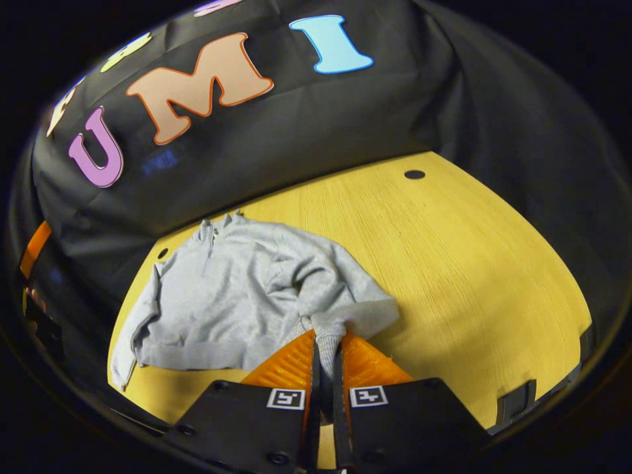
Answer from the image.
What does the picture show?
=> A gripper with orange fingers holds the sleeve of a grey sweatshirt lying on a yellow wooden table, with black cloth and colourful letters behind it.
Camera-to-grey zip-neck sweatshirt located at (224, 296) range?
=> 0.361 m.
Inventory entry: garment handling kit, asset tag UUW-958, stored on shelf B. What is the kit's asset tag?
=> The asset tag is UUW-958.
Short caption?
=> Gripper holding a grey sweatshirt's sleeve
